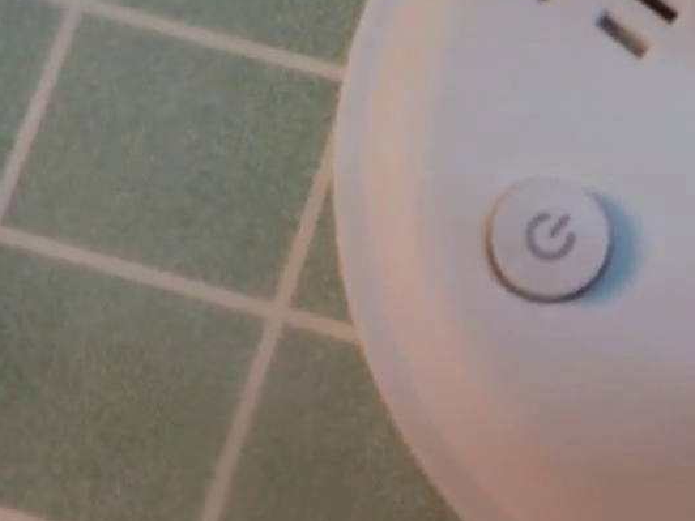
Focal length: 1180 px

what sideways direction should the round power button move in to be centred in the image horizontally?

left

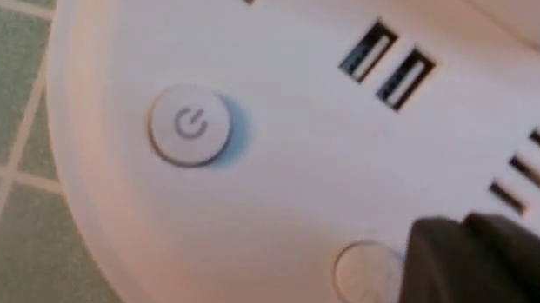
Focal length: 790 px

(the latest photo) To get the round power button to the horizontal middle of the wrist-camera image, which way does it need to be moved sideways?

right

